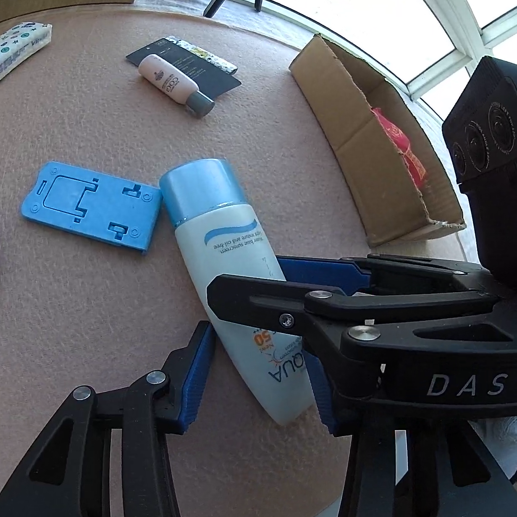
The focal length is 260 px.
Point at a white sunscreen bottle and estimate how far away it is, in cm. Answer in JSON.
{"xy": [161, 72], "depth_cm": 14.2}
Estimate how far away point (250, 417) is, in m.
0.120
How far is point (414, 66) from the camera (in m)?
0.600
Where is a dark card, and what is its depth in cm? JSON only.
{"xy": [210, 78], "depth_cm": 17.7}
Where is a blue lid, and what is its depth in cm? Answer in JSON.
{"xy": [200, 186], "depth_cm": 11.7}
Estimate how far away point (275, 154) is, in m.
0.193
